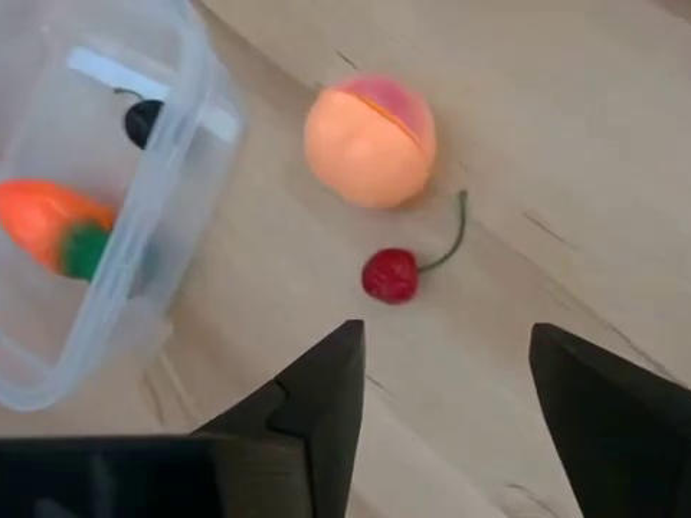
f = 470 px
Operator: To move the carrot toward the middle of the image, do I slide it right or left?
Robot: Right
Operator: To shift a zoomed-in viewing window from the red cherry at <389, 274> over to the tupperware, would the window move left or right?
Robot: Left
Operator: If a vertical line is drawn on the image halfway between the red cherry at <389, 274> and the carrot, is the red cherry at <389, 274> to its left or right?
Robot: Right
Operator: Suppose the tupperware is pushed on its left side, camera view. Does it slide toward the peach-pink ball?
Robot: Yes
